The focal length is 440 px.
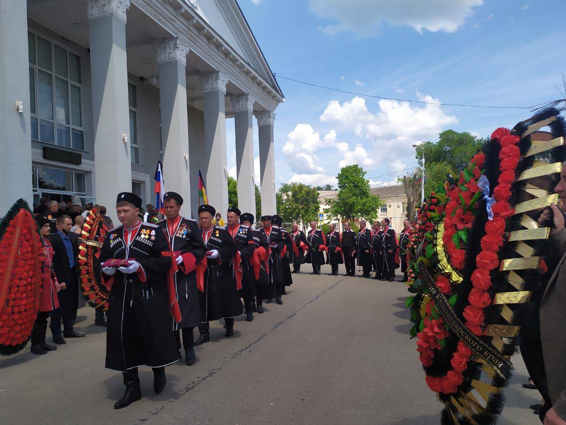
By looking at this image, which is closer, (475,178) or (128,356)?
(475,178)

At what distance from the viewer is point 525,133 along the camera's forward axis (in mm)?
2488

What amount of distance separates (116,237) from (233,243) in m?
2.79

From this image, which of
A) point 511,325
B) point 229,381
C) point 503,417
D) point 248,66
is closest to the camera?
point 511,325

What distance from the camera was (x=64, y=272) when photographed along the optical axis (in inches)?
296

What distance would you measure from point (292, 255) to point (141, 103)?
11134mm

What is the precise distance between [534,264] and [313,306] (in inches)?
334

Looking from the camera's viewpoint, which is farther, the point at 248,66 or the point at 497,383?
the point at 248,66

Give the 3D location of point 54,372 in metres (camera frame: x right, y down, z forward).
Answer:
(-2.99, 2.09, 5.65)

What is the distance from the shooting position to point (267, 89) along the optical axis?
92.1ft

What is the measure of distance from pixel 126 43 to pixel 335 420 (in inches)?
733

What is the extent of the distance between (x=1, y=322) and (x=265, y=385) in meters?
3.41

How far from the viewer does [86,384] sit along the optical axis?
5.14 meters

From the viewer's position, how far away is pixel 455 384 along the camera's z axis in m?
2.67

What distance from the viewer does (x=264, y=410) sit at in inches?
168

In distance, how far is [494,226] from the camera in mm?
2381

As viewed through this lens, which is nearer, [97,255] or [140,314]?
[140,314]

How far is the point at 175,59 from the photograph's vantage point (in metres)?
17.8

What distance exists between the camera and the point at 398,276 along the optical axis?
17.7m

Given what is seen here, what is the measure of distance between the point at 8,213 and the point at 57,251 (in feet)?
4.95

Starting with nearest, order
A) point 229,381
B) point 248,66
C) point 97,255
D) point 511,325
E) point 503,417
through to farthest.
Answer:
point 511,325 → point 503,417 → point 229,381 → point 97,255 → point 248,66

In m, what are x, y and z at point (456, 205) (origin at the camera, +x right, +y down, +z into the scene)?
(1.08, -0.04, 2.78)

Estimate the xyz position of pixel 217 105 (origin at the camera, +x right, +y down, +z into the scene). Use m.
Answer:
(-3.16, -5.17, 21.45)
